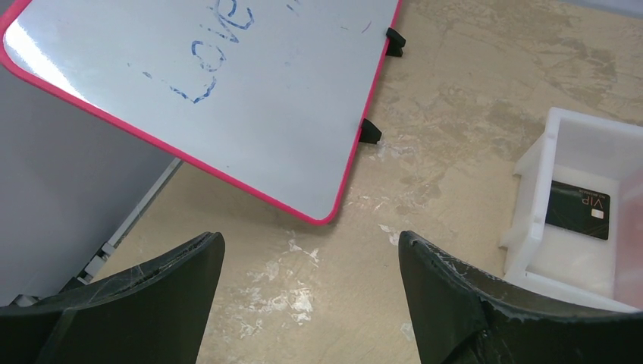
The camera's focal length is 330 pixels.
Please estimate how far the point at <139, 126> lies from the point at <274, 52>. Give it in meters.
About 0.151 meters.
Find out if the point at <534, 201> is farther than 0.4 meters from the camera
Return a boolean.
False
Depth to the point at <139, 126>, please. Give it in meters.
Looks like 0.246 meters.
